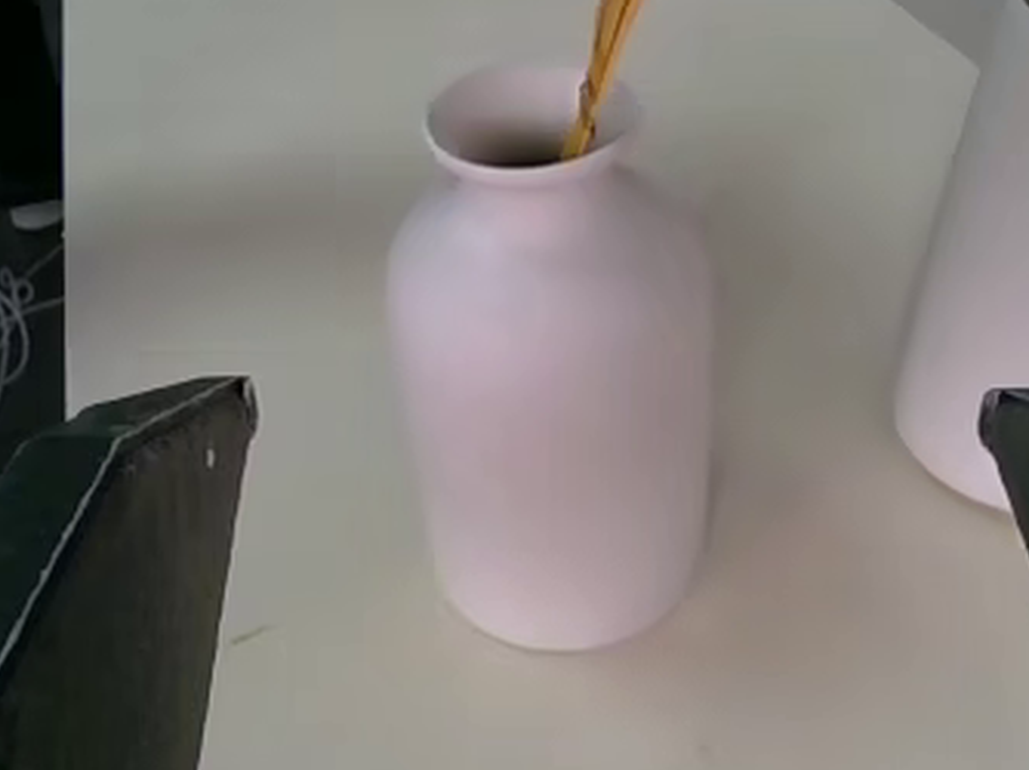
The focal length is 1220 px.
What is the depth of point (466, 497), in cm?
28.5
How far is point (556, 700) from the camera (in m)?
0.300
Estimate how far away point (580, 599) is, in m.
0.292
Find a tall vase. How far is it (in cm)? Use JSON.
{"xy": [549, 284], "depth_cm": 24.7}
